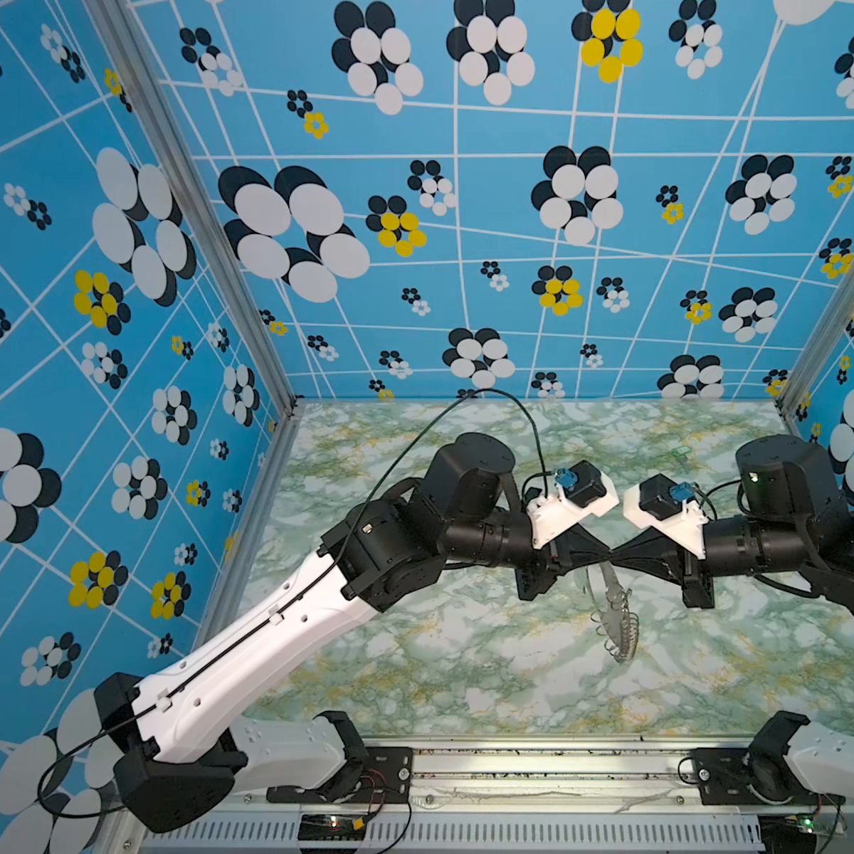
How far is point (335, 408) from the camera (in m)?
1.222
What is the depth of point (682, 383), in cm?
122.7
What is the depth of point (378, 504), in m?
0.463
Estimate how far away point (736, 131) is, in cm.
82.3
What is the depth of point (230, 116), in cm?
80.6
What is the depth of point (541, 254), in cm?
98.6
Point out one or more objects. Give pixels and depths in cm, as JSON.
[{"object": "aluminium base rail", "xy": [586, 800], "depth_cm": 73.4}]
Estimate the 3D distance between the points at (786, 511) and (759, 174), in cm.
68.5
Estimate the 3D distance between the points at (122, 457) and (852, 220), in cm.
124.3
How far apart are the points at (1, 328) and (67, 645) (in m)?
0.393
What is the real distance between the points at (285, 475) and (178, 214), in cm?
50.7
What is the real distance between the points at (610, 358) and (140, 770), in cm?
103.7
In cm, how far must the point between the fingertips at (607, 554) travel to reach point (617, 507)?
10.4
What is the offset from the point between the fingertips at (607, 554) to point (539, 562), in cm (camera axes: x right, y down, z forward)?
-7.9, -0.7, -7.3
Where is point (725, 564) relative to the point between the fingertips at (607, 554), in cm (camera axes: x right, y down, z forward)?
9.8, -0.4, -7.2
